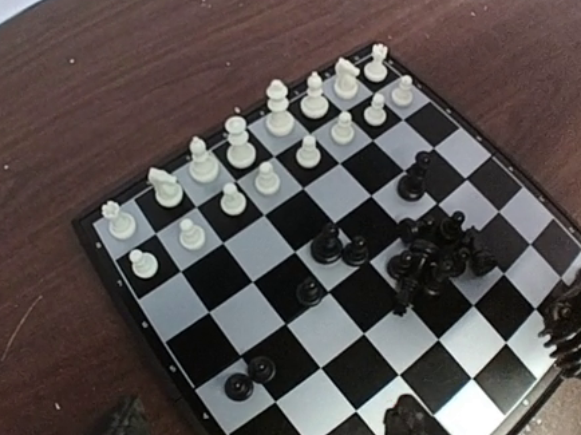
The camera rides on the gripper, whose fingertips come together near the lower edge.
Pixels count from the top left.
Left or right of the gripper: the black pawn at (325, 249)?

right

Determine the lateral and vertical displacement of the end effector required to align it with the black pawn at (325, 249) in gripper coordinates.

right by 0.034 metres, down by 0.054 metres

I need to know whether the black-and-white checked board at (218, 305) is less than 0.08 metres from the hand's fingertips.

no

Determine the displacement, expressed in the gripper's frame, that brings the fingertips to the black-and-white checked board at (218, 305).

left by 0.028 metres, down by 0.083 metres, forward by 0.142 metres

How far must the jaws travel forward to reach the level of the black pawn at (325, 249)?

0.159 metres

